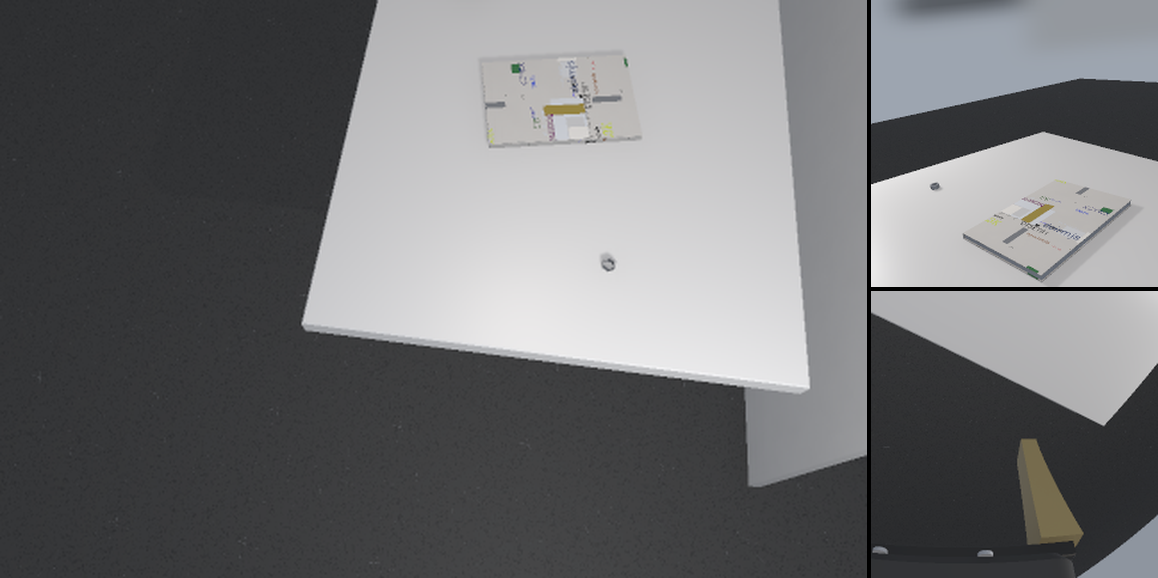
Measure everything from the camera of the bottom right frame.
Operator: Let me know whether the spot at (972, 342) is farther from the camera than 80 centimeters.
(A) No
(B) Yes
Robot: (A) No
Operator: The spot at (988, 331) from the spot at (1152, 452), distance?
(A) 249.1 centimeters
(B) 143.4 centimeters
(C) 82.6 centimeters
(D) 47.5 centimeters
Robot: (A) 249.1 centimeters
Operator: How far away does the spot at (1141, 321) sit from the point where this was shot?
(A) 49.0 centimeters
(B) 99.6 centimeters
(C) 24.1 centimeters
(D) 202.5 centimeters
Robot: (A) 49.0 centimeters
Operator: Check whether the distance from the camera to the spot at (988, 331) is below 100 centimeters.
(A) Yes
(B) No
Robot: (A) Yes
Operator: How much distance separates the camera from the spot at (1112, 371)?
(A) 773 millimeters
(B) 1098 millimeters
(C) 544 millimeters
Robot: (C) 544 millimeters
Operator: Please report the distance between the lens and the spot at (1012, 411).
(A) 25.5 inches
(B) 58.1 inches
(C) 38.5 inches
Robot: (B) 58.1 inches
